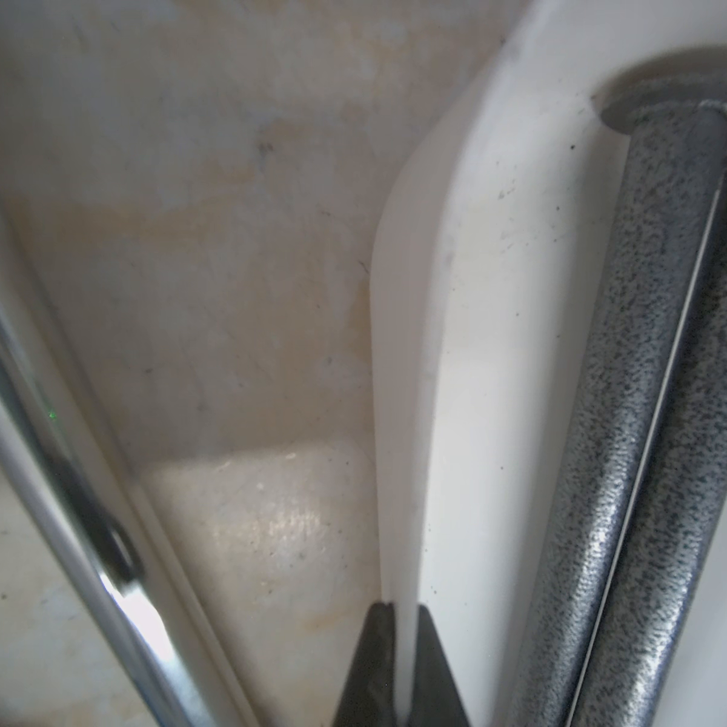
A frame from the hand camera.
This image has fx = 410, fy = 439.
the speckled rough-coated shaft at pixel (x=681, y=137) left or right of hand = Right.
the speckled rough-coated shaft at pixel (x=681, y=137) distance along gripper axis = 1.4 inches.
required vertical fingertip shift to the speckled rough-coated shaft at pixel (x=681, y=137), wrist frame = 3.6 inches up.
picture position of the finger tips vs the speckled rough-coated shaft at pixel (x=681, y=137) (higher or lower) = Lower.
